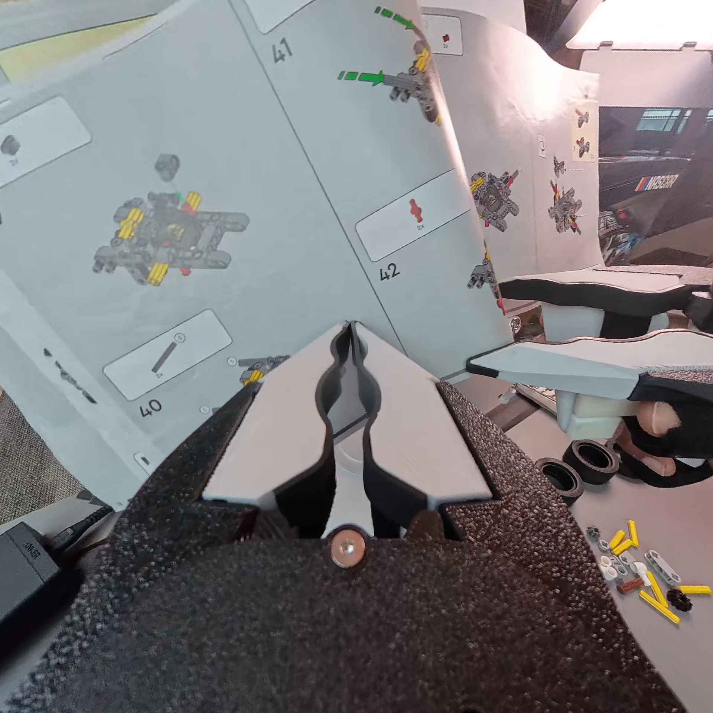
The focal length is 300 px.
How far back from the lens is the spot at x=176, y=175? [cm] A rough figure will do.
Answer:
Close to 12cm.
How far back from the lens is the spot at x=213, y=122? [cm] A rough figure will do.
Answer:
Close to 13cm.
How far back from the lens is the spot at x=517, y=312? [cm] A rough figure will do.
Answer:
Close to 25cm.
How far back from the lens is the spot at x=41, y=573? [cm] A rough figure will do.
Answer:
Close to 22cm.
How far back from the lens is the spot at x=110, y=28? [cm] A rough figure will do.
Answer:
Close to 11cm.
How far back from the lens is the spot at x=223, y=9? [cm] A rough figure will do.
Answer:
Close to 12cm.
